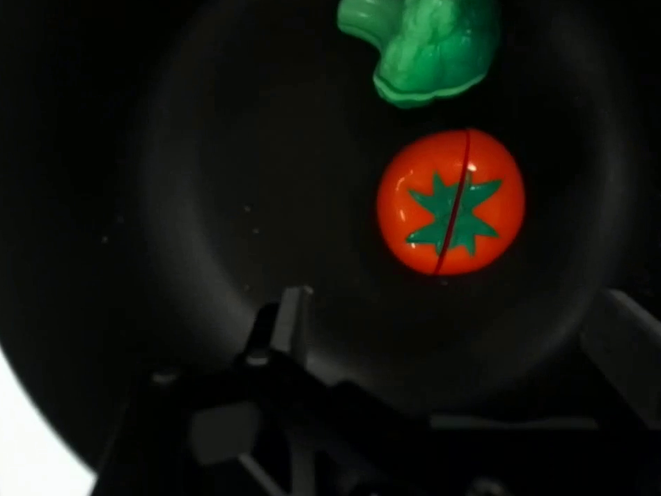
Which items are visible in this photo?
A toy tomato, a green toy vegetable, a dark pan and a black gripper
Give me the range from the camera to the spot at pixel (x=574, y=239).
About 21.5 centimetres
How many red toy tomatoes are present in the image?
There is one red toy tomato in the image.
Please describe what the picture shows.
The picture shows a toy tomato with a green star-shaped top and a green toy vegetable inside a dark, round pan, with parts of a black gripper in the foreground.
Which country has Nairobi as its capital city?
Kenya
